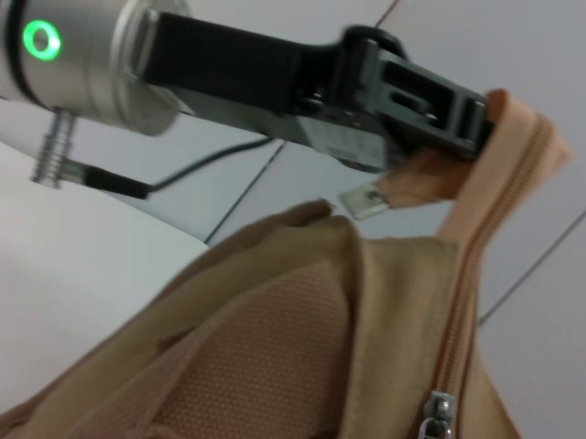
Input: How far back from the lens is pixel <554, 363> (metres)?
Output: Somewhere near 0.481 m.
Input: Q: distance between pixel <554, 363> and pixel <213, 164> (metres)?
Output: That's roughly 0.505 m.
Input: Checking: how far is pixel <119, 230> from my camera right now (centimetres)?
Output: About 69.2 cm.
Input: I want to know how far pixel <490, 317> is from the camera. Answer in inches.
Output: It's roughly 20.7 in from the lens.
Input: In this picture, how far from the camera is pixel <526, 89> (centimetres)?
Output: I'd estimate 59.8 cm.
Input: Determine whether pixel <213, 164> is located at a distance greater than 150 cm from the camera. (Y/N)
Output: N
